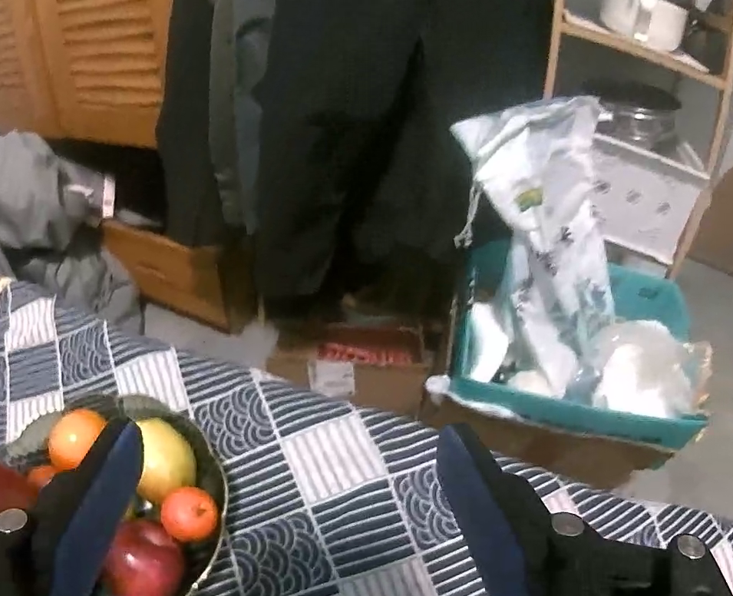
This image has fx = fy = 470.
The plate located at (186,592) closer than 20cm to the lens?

no

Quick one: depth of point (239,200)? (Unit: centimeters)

Depth: 63.2cm.

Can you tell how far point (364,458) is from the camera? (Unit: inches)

Its depth is about 15.7in.

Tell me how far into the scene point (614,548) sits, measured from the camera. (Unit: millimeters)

Around 70mm.

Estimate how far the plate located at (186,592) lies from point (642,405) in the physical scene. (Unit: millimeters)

I'd say 538mm.

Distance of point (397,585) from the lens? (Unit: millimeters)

About 325mm from the camera.

